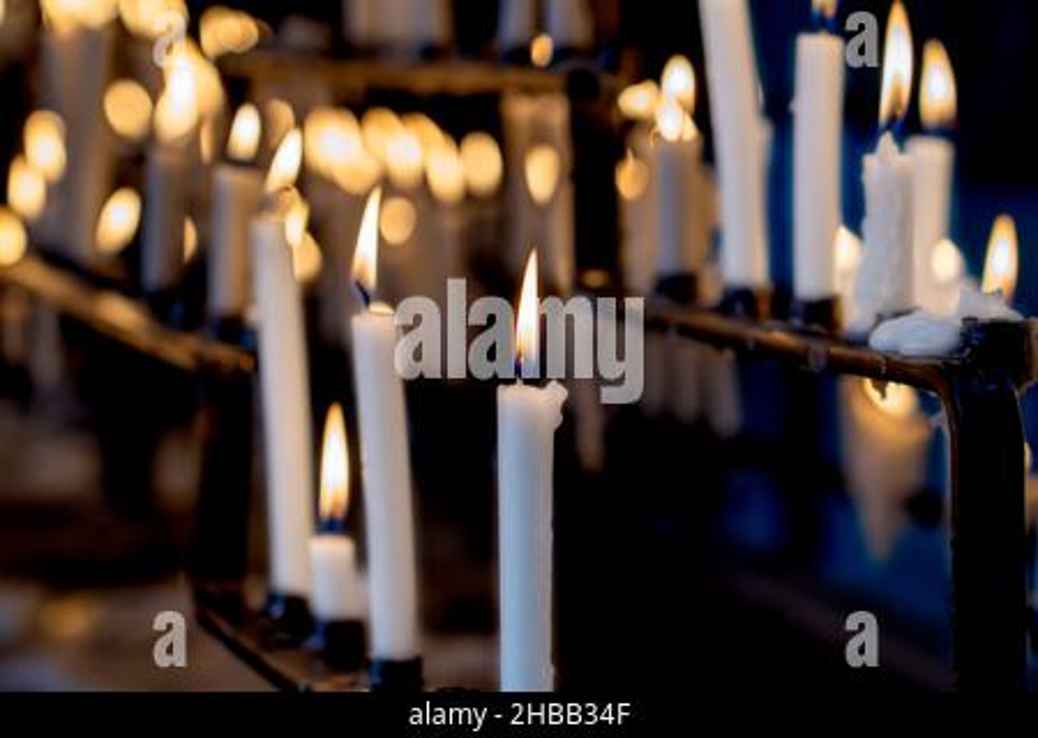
The direct distance between the lit candle @ (284, 383) and the glowing flame @ (335, 469) works out to 6.6 cm.
The distance between the lens and the white candle @ (386, 462) is 81.6 cm.
Measured end to end, the lit candle @ (284, 383) is approximately 16.0 cm.
